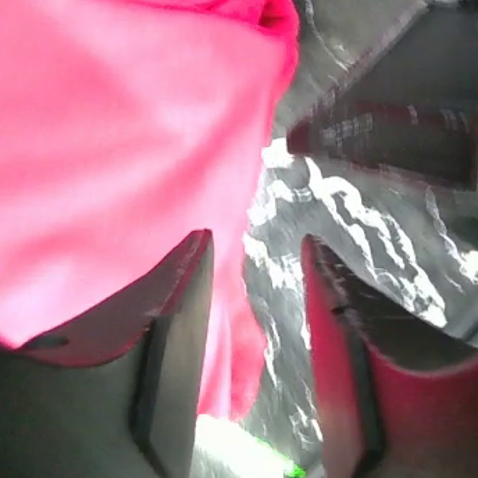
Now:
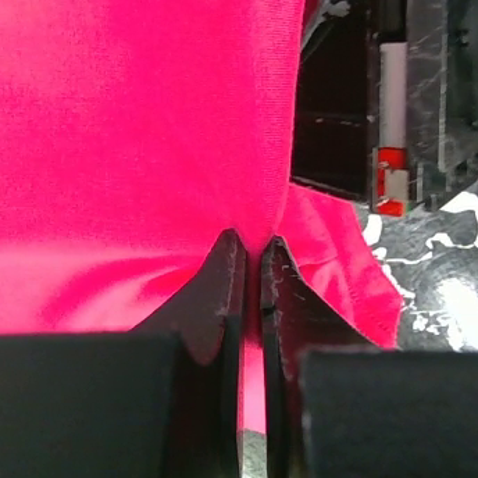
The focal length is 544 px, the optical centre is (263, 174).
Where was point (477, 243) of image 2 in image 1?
[313, 189]
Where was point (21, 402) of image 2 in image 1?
on the gripper
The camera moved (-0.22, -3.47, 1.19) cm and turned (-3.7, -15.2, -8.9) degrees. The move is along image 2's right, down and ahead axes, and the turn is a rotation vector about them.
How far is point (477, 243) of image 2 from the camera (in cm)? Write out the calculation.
Same point in image 1: (313, 189)
Lens distortion: small
Without the rotation = (313, 189) rotated by (3.7, 15.2, 8.9) degrees = (465, 173)
Parallax in y = 173 - 243 = -70 px
Pixels from centre = 173 - 174 = -1 px
Depth = (focal length * move down - pixels from centre * move ahead) / parallax = (544 * (-3.47) - (-1) * 1.19) / (-70) = (-1887.68 - (-1.19)) / (-70) = -1886.49 / (-70) = 26.9 cm
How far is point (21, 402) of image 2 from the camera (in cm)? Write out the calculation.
Same point in image 1: it moves with the camera, so can't triangulate
Depth ~ 3.3 cm
